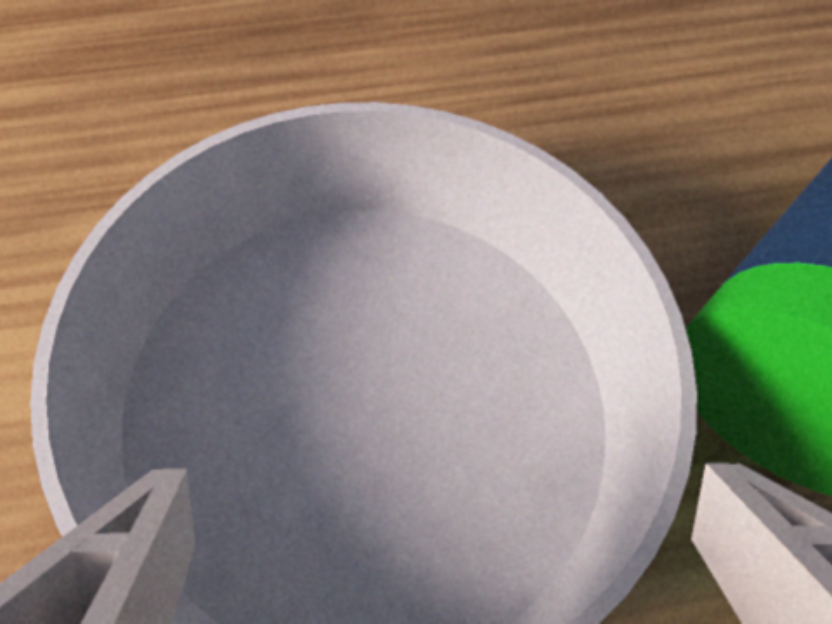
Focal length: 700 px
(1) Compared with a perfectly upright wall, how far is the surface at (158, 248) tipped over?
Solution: ~8°
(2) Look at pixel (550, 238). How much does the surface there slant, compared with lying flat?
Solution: ~82°
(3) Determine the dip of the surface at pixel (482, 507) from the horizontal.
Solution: ~0°
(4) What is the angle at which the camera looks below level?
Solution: ~61°
